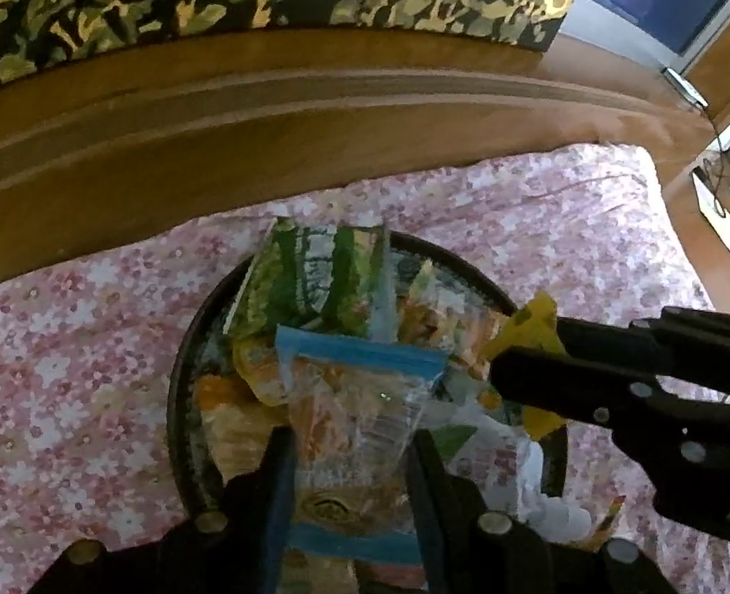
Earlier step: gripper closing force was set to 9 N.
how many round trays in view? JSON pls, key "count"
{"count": 1}
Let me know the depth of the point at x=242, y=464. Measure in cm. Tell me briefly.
Approximately 12.4 centimetres.
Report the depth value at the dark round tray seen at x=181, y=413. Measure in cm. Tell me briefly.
Looks like 13.5 centimetres.
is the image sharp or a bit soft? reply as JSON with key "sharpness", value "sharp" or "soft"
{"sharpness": "soft"}
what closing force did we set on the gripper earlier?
The gripper closing force was set to 9 N.
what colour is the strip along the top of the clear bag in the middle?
The strip along the top of the clear bag is blue.
